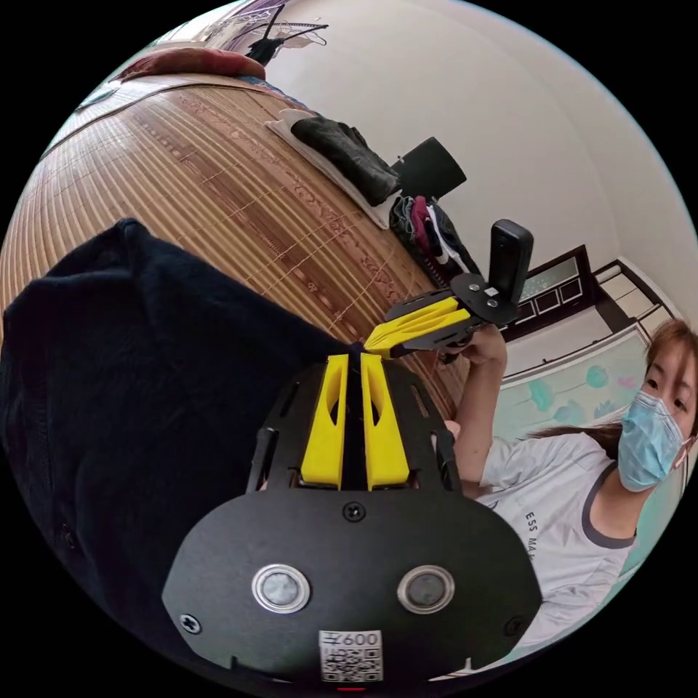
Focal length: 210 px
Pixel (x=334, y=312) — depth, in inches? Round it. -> ~11 inches
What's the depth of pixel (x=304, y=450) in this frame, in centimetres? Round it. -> ~7 centimetres
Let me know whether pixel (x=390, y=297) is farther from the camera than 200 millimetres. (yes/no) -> Yes
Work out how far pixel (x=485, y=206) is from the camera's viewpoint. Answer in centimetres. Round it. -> ~190 centimetres
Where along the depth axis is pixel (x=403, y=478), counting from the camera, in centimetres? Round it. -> ~6 centimetres
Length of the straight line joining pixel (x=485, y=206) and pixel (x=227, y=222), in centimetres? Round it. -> ~310 centimetres
